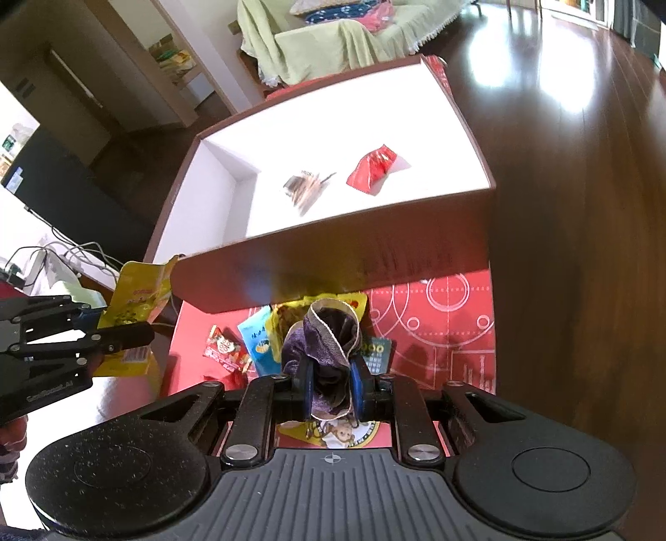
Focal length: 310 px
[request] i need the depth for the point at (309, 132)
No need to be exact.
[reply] 16 in
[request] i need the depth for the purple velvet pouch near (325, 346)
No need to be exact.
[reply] 5 in
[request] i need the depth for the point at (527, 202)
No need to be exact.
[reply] 39 in
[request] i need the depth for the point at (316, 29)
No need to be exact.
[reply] 44 in
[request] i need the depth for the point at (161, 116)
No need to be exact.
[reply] 95 in
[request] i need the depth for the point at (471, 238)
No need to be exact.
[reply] 9 in
